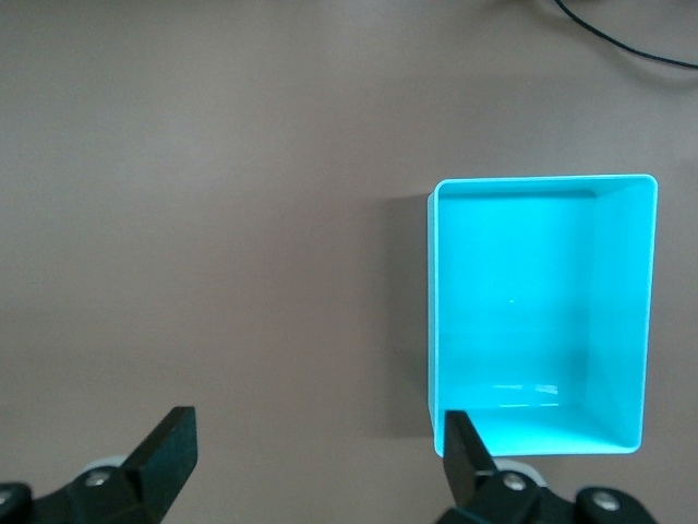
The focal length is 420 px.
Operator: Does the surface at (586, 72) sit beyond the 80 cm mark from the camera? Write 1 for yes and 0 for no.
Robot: 0
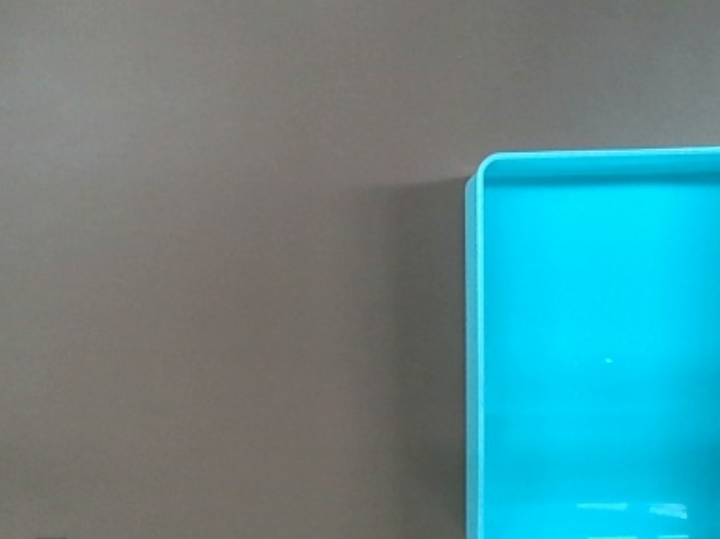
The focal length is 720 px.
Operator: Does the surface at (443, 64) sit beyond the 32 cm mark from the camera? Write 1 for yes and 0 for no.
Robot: 1
